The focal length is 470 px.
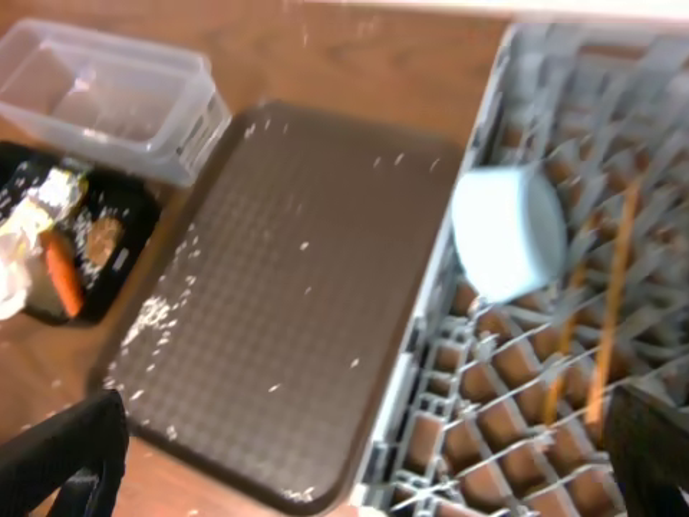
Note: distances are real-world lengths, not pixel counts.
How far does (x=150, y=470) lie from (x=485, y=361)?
336mm

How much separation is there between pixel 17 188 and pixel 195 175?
10.49 inches

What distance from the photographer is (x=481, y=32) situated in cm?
58.4

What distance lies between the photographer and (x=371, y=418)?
42.3 cm

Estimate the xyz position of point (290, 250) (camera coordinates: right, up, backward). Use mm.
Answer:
(-58, 9, -513)

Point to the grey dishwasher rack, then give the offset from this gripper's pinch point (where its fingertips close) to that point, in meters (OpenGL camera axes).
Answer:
[488, 115], offset (0.131, 0.168, -0.333)

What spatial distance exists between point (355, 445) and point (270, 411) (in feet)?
0.291

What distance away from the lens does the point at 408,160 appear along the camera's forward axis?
0.527 meters

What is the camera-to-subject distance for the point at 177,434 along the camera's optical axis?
18.12 inches

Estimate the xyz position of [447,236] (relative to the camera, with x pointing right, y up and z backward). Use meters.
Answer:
(0.084, 0.018, -0.374)

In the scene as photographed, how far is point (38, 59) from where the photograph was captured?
25.65 inches

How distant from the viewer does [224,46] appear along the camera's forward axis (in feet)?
2.210

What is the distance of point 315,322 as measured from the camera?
18.69 inches

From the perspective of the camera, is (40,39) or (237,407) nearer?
(237,407)

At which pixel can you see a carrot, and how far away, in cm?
(62, 273), 53.9 cm

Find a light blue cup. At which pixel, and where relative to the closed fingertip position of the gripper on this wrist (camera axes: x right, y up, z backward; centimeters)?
[510,230], offset (11.9, 5.5, -24.7)

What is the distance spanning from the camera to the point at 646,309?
39.8 cm

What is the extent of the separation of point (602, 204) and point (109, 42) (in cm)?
60.2

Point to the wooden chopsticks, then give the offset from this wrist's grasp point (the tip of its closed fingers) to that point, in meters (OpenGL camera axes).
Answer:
[617, 302], offset (0.242, -0.005, -0.311)

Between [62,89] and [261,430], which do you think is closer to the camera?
[261,430]

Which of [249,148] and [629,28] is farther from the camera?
[249,148]
